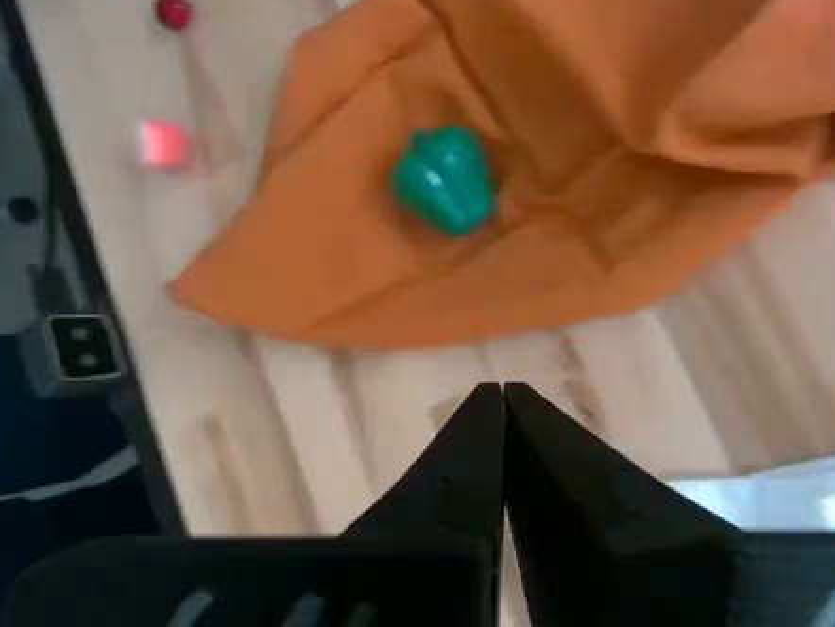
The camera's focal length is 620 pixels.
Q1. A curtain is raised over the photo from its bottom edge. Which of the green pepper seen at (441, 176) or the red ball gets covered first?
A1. The green pepper

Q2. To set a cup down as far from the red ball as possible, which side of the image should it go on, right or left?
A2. Right

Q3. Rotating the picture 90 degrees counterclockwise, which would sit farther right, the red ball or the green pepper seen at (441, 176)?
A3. The green pepper

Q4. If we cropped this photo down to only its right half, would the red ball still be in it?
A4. No

